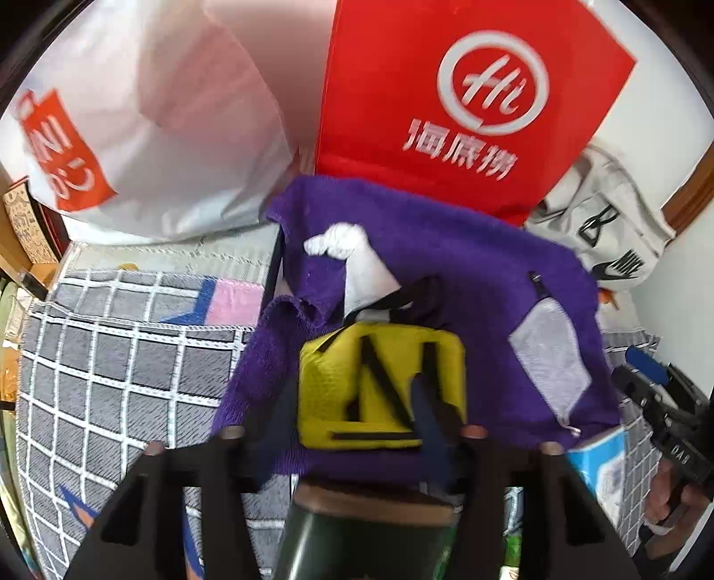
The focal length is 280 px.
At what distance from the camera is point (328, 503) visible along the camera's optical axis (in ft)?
0.310

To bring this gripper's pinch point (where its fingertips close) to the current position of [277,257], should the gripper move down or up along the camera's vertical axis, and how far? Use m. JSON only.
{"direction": "up", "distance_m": 0.069}

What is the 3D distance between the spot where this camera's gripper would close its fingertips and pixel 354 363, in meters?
0.021

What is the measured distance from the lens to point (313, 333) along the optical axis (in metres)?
0.170

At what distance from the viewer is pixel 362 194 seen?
7.94 inches

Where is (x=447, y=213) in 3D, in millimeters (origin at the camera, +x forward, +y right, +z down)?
(223, 84, -85)

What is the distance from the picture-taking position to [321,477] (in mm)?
113

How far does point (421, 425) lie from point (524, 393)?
0.162 m

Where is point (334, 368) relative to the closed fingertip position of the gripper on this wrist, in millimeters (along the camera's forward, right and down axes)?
(15, -10, -3)

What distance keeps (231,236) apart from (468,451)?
0.218 metres

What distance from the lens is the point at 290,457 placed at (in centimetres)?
12.2

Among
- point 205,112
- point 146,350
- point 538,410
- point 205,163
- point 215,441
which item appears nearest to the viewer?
point 215,441

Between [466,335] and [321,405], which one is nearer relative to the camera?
[321,405]

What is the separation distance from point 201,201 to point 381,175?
0.144 meters

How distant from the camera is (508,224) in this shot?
23.4 centimetres

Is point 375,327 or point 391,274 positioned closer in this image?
point 375,327

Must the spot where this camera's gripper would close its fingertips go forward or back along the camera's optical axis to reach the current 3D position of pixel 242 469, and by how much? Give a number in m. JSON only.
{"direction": "back", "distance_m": 0.067}

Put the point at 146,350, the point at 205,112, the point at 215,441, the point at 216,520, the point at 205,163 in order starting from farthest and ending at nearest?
the point at 146,350 > the point at 205,163 > the point at 205,112 > the point at 215,441 > the point at 216,520

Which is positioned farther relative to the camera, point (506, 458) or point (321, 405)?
point (321, 405)

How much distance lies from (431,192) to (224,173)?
0.170 metres

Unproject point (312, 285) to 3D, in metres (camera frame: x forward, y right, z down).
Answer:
(0.190, -0.028, -0.017)

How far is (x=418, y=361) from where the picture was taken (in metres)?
0.161

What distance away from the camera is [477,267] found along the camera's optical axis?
23.8 cm

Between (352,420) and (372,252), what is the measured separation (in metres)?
0.113

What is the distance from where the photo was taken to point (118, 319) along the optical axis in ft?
0.506

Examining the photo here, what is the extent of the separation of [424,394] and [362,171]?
0.186 metres

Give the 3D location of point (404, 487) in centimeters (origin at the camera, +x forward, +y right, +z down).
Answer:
(11.9, 2.7, 9.2)
